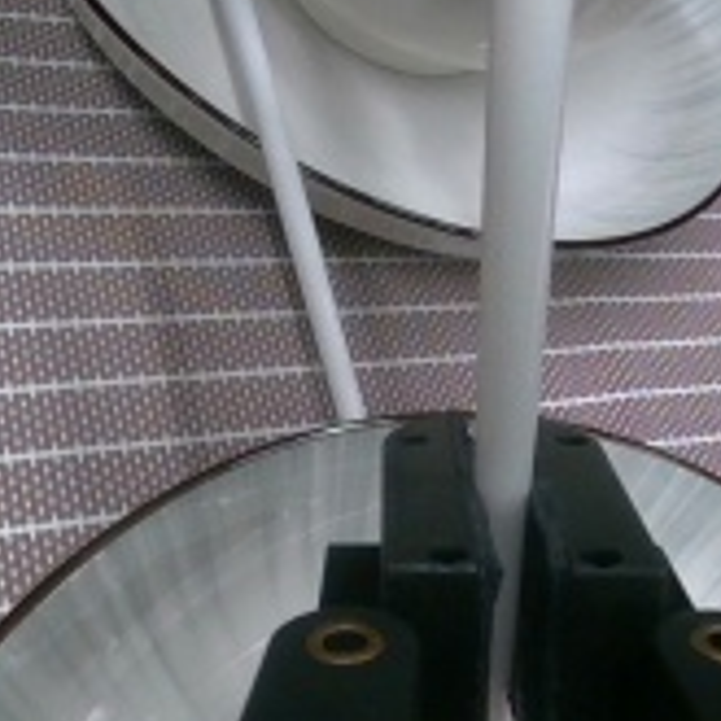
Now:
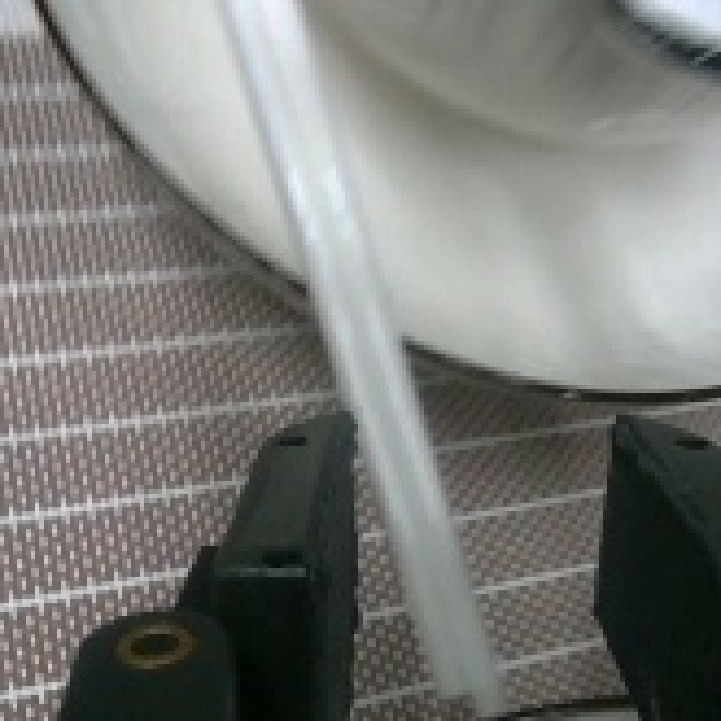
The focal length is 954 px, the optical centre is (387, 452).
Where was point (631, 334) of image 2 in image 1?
hidden
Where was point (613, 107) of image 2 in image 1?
[484, 15]
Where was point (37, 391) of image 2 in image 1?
[11, 237]
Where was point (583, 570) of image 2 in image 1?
hidden
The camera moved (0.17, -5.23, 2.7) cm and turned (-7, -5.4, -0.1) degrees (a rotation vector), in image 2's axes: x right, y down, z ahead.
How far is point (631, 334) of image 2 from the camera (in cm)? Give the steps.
Same point in image 1: hidden, so can't triangulate
Depth by eye ≈ 16.8 cm
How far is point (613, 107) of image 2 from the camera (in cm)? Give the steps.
Same point in image 1: (484, 15)
Lens distortion: small
Without the rotation = (484, 15) rotated by (7, 5.4, 0.1) degrees = (587, -143)
Parallax in y = -143 − 107 = -250 px
Pixels from centre = -143 − 452 = -595 px
Depth = (focal length × move down − pixels from centre × move ahead) ÷ parallax = (954 × (-5.23) − (-595) × 2.7) ÷ (-250) = (-4989.42 − (-1606.5)) ÷ (-250) = -3382.92 ÷ (-250) = 13.5 cm
